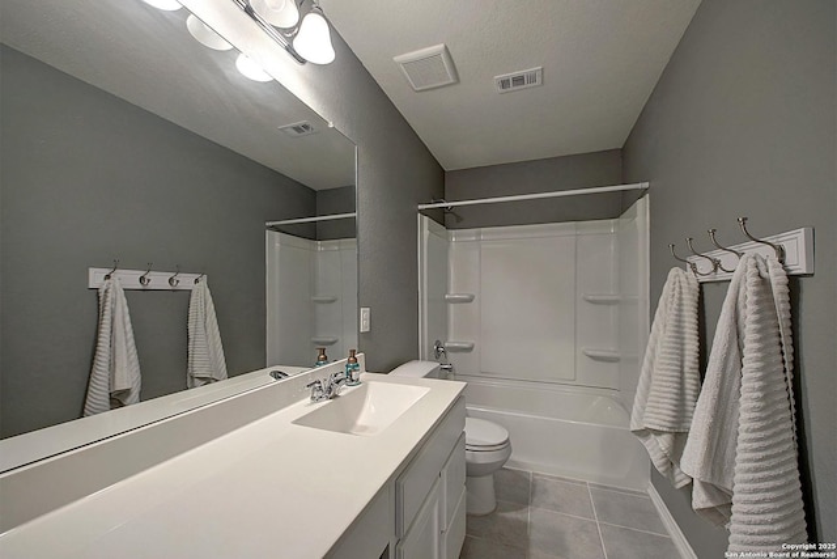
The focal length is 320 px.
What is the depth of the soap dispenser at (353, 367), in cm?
137.5
